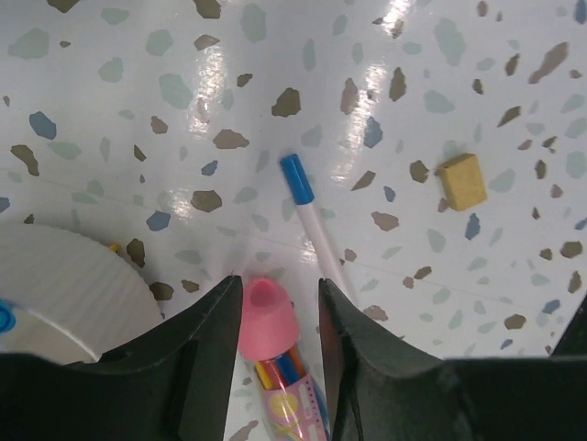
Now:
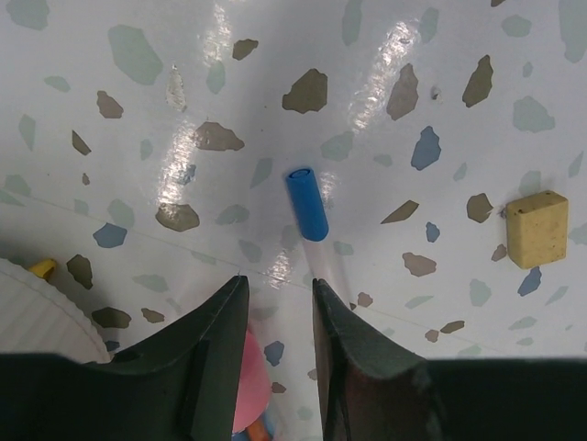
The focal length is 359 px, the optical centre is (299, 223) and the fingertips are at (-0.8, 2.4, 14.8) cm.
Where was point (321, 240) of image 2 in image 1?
[310, 207]
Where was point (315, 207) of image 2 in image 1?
[303, 183]
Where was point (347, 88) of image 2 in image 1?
[312, 98]
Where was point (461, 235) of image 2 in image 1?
[411, 194]
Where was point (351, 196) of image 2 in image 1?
[327, 172]
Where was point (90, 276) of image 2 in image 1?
[143, 255]
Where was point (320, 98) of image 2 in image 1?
[296, 106]
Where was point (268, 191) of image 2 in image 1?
[268, 174]
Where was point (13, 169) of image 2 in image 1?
[93, 176]
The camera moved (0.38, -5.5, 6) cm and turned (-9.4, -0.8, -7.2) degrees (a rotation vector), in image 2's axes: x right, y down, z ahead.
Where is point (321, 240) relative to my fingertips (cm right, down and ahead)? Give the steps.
Same point in image 1: (310, 207)
Lens distortion: small
Without the rotation = (310, 207) rotated by (9.4, 0.8, 7.2) degrees = (321, 149)
Disparity in y = 149 − 240 = -91 px
Pixels from centre = 149 − 223 = -74 px
Depth = (focal length × move down − pixels from centre × move ahead) ÷ disparity = (359 × (-5.5) − (-74) × 6) ÷ (-91) = (-1974.5 − (-444)) ÷ (-91) = -1530.5 ÷ (-91) = 16.8 cm
Right of the camera = (x − centre x) × depth ÷ focal length = (321 − 299) × 16.8 ÷ 359 = 1.0 cm
Down from the camera = (y − centre y) × depth ÷ focal length = (240 − 223) × 16.8 ÷ 359 = 0.8 cm
Offset = (right, down, depth) − fingertips = (1.0, 0.8, 16.8) − (-0.8, 2.4, 14.8) = (1.8, -1.6, 2.0) cm
Between the fingers? no
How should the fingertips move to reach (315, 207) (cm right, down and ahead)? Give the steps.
Same point in image 1: (303, 183)
Lens distortion: small
Without the rotation = (303, 183) rotated by (9.4, 0.8, 7.2) degrees = (317, 123)
Disparity in y = 123 − 207 = -84 px
Pixels from centre = 123 − 223 = -100 px
Depth = (focal length × move down − pixels from centre × move ahead) ÷ disparity = (359 × (-5.5) − (-100) × 6) ÷ (-84) = (-1974.5 − (-600)) ÷ (-84) = -1374.5 ÷ (-84) = 16.4 cm
Right of the camera = (x − centre x) × depth ÷ focal length = (315 − 299) × 16.4 ÷ 359 = 0.7 cm
Down from the camera = (y − centre y) × depth ÷ focal length = (207 − 223) × 16.4 ÷ 359 = -0.7 cm
Offset = (right, down, depth) − fingertips = (0.7, -0.7, 16.4) − (-0.8, 2.4, 14.8) = (1.5, -3.1, 1.6) cm
Between the fingers? no
